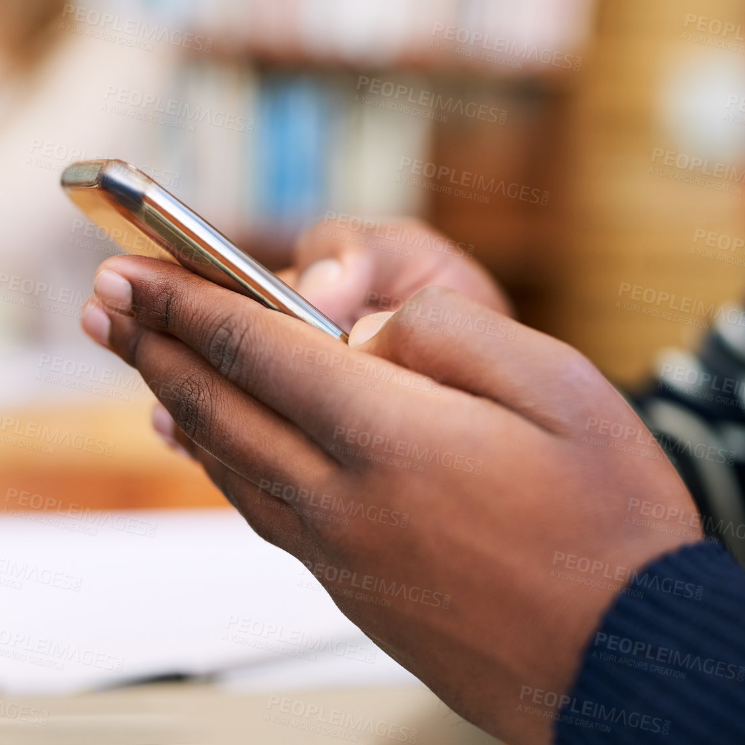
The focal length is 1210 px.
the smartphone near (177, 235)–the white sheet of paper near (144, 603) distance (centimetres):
20.0
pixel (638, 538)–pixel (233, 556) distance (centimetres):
25.4
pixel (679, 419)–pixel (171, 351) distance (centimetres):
34.9
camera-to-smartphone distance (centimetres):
37.3
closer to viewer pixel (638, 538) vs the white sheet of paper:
pixel (638, 538)
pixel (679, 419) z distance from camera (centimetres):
65.4
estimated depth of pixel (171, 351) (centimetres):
39.3
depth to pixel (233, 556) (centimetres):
55.9
